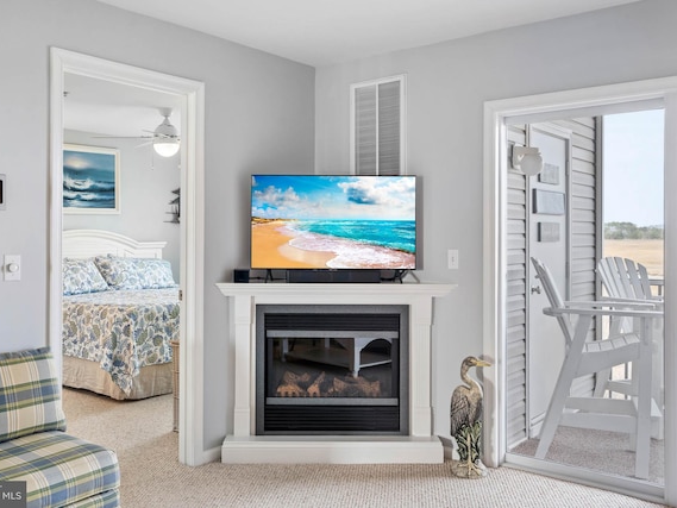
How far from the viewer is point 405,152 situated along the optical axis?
153 inches

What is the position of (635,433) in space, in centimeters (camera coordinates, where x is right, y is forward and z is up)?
(150, 322, -90)

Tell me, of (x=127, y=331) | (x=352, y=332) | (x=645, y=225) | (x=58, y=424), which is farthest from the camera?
(x=127, y=331)

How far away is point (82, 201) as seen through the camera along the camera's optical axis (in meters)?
6.50

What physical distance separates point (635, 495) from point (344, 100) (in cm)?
281

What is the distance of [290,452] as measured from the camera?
11.7ft

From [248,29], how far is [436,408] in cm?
244

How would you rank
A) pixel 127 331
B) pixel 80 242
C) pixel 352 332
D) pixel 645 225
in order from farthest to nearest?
pixel 80 242 → pixel 127 331 → pixel 352 332 → pixel 645 225

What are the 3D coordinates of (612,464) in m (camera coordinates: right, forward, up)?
(1.41, 3.30, -1.09)

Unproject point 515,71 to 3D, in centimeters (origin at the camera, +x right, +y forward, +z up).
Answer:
(97, 348, 99)

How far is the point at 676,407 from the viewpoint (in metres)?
3.06

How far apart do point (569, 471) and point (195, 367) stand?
2111 millimetres

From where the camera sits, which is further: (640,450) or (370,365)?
(370,365)

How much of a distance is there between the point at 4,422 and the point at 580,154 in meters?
3.01

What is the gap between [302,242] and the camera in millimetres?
3723

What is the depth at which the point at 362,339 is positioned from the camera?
377cm

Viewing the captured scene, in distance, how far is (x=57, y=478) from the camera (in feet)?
7.36

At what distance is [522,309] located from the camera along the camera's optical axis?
12.0 feet

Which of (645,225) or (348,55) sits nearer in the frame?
(645,225)

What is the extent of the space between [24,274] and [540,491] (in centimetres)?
269

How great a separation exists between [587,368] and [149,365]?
3.27 m

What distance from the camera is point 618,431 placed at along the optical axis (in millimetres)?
3282

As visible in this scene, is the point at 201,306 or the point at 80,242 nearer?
the point at 201,306
